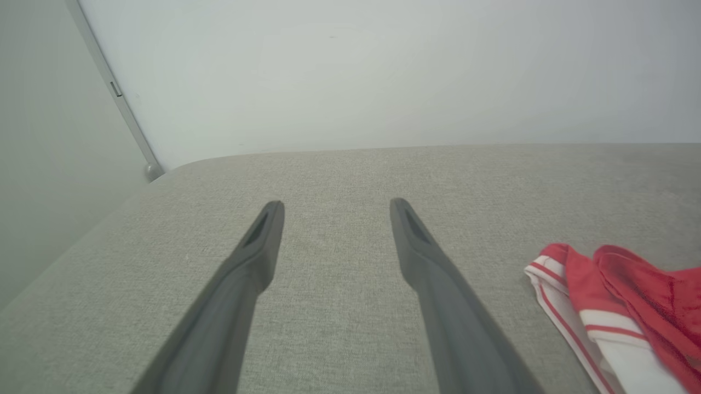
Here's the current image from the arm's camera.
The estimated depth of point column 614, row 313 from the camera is 15.4 cm.
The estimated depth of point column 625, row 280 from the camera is 16.5 cm.
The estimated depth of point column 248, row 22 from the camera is 55.1 cm.
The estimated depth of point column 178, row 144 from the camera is 74.0 cm.
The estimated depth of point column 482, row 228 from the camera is 25.8 cm.
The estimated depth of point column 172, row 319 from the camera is 20.8 cm.
